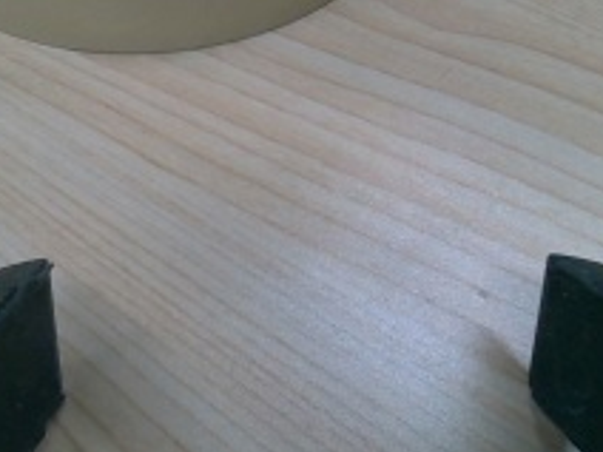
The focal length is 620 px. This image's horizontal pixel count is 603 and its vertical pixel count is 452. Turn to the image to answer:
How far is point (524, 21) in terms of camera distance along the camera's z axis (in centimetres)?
14.9

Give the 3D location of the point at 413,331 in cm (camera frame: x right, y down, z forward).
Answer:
(1.9, 1.8, 10.7)

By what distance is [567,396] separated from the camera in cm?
8.5

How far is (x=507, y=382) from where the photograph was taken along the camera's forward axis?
10.4 cm

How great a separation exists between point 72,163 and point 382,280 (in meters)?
0.06

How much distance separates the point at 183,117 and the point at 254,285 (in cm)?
4.1

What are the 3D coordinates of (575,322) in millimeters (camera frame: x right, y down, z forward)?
(35, 13, 83)

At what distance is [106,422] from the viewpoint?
0.310 ft

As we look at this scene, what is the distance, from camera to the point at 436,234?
11.8cm

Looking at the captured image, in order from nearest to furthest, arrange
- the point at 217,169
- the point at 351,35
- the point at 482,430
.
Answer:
the point at 482,430 → the point at 217,169 → the point at 351,35

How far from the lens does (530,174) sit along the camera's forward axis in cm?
12.7

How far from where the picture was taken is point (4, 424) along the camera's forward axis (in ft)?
0.22

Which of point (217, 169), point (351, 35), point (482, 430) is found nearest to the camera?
point (482, 430)

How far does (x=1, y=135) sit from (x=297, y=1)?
70 mm

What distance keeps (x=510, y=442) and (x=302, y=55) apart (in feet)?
0.29

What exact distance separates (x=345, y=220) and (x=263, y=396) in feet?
0.12

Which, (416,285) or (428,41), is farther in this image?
(428,41)

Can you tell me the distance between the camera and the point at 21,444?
7.3cm

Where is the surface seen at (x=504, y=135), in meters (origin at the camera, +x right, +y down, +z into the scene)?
(0.041, -0.018, 0.131)

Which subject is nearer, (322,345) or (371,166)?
(322,345)

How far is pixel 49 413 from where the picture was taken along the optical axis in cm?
9.1

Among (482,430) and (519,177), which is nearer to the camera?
(482,430)
